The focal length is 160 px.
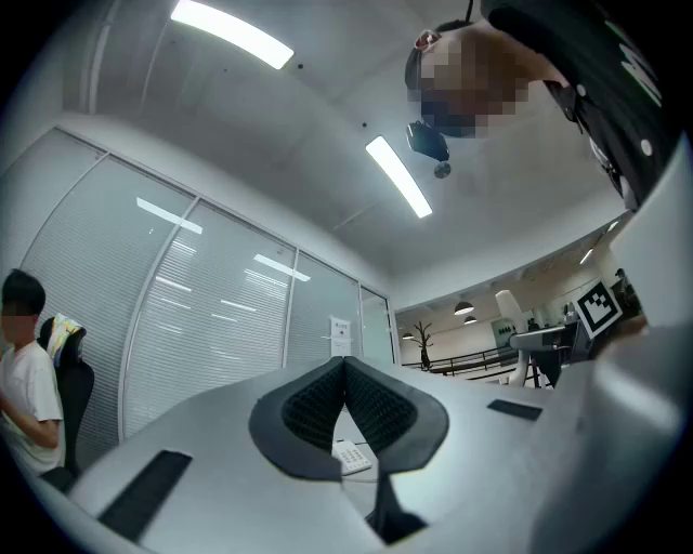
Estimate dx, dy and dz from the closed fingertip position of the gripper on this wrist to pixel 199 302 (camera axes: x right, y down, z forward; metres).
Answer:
(-0.983, 0.113, 0.770)

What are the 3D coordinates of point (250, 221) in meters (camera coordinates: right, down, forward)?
(-0.882, -0.529, 1.361)

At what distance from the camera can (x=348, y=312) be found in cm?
200.6

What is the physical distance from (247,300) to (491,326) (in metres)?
6.751

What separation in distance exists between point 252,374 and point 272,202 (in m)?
1.700

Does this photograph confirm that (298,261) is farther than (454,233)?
No

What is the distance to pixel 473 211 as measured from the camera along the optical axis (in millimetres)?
2490

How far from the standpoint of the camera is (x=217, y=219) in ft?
3.751

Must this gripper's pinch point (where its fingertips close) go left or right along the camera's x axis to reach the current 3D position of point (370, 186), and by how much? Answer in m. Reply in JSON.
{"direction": "right", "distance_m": 0.384}

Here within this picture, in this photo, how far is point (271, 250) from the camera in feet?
4.860

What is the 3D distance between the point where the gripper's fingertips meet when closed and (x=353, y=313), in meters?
2.014

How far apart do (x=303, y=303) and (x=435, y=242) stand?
266.5 cm

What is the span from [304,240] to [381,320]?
1.778 metres

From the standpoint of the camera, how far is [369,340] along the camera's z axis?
2.189 metres

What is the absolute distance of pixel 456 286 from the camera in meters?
2.350

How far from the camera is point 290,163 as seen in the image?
1.917 m

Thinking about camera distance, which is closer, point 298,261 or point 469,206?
point 298,261

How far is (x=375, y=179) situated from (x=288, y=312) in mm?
2161

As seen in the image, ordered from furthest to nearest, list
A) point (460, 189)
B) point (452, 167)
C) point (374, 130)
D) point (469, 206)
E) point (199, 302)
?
1. point (469, 206)
2. point (460, 189)
3. point (452, 167)
4. point (374, 130)
5. point (199, 302)

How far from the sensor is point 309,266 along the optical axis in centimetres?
178.0

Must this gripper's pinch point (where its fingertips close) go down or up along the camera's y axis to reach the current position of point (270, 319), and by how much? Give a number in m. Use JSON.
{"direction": "down", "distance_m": 0.289}

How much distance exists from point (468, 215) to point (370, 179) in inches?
78.47

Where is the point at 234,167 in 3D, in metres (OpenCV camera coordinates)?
(-1.216, -1.219, 1.391)

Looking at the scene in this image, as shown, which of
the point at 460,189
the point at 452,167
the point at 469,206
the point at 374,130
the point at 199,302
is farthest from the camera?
the point at 469,206

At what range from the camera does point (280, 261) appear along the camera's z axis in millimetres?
1523

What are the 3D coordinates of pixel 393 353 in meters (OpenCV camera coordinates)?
(0.820, 1.285, 2.566)
